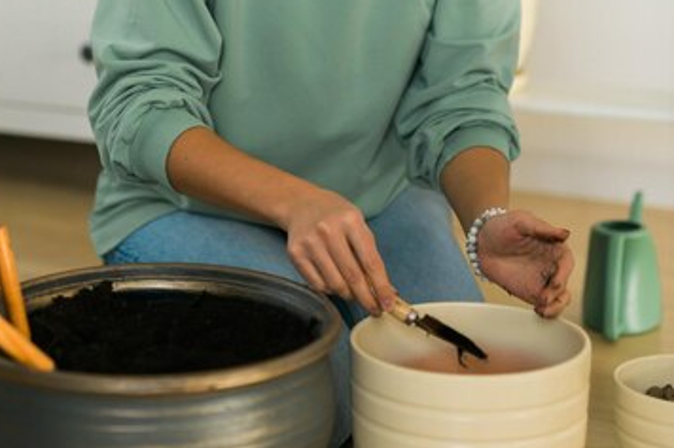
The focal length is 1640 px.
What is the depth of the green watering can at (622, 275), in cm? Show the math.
Edge pixels: (636, 191), (636, 336)
True size: about 20.5 cm
Size in pixels = 336 - 191 = 145 px
Depth = focal length * true size / size in pixels = 1640 * 20.5 / 145 = 231.9 cm
